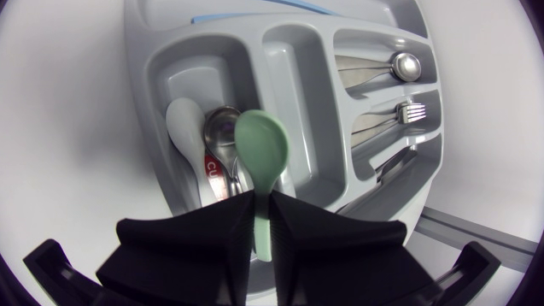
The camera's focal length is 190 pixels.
the spot at [242, 111] depth from viewpoint ... 0.13 metres
spatial distance the spot at [163, 159] to the spot at [318, 53] ... 0.12 metres
camera-to-spot at [198, 53] distance ... 0.10 metres
shallower of the spot at [358, 172] and the spot at [163, 159] ... The spot at [163, 159]
the spot at [388, 113] depth estimate ... 0.22 metres
